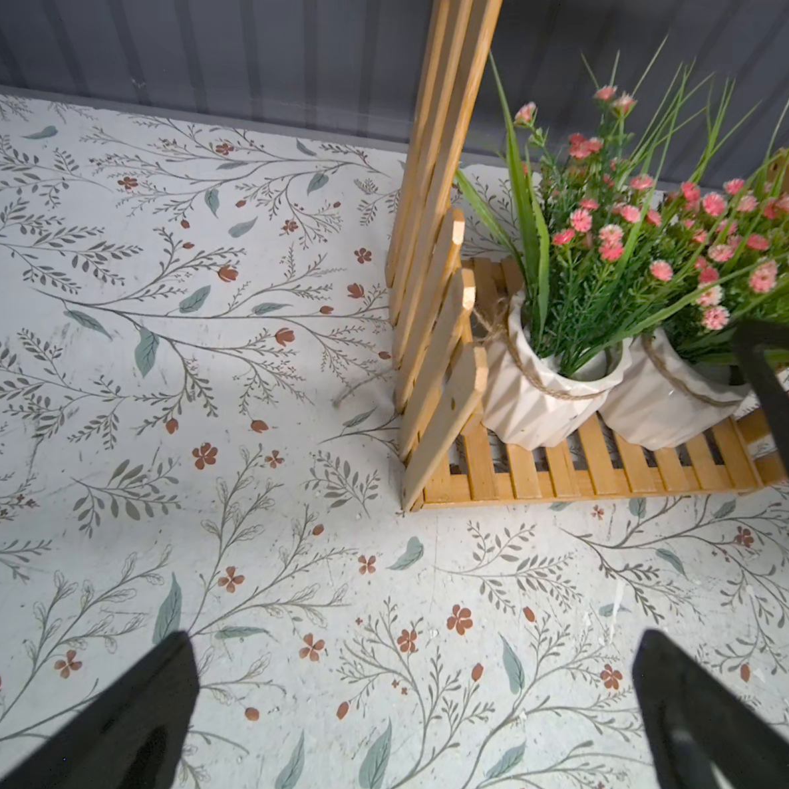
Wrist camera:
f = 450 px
The left-right offset of the pink plant @ [716, 314] with respect to the end effector is 15.1 centimeters right.
In the gripper's forward direction, the gap from the tips to the pink plant @ [716, 314] measures 15.3 centimeters.
According to the wrist camera, the pink plant @ [716, 314] sits relative to the claw's center line at 2.3 centimeters up.
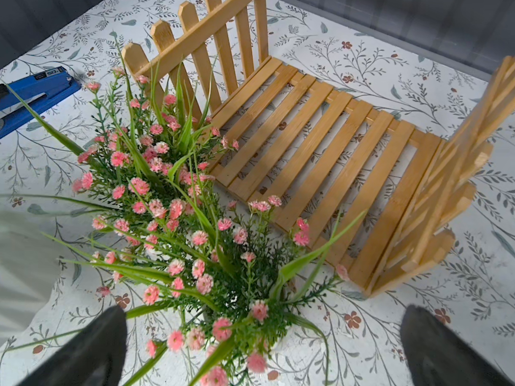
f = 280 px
The left-right offset of the pink plant @ [220, 329] with respect to the end effector is 2.9 centimeters left.
In the gripper's forward direction, the gap from the tips to the pink plant @ [220, 329] measures 4.1 centimeters.
According to the wrist camera, the pink plant @ [220, 329] sits relative to the claw's center line at 6.0 centimeters down.
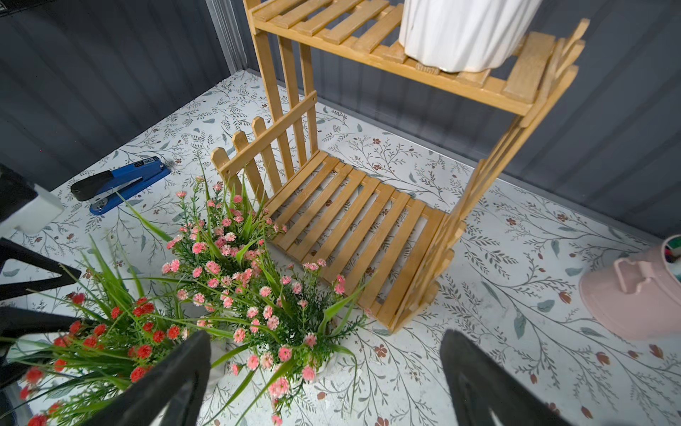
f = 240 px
The left-right offset of the slatted wooden rack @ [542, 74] with respect to the end effector is 15.7 centimeters right.
In the gripper's forward direction, the gap from the tips to the slatted wooden rack measures 14.2 centimeters.
According to the wrist camera, the slatted wooden rack sits relative to the claw's center line at 9.3 centimeters up.
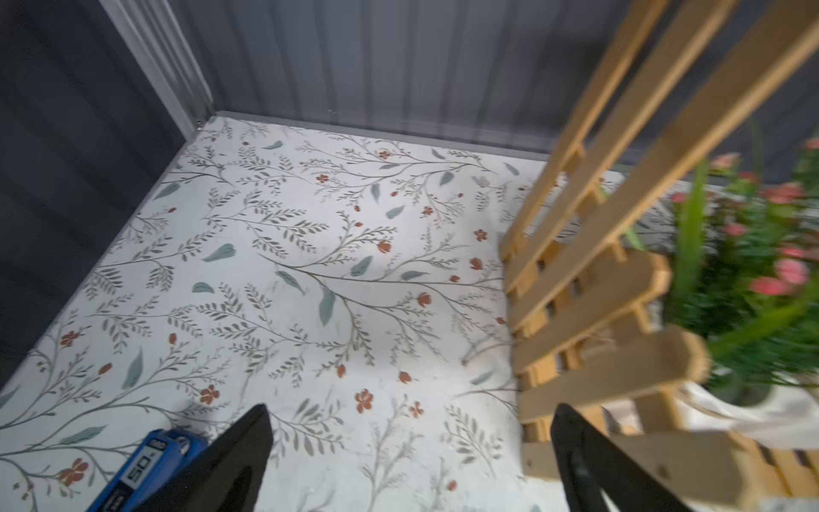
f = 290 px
The left-right offset of the slatted wooden rack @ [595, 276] with respect to the end effector is 10.3 centimeters right.
In the gripper's forward direction, the gap from the tips to the slatted wooden rack measures 7.4 centimeters.
According to the wrist camera, the slatted wooden rack sits relative to the claw's center line at 0.7 centimeters up.
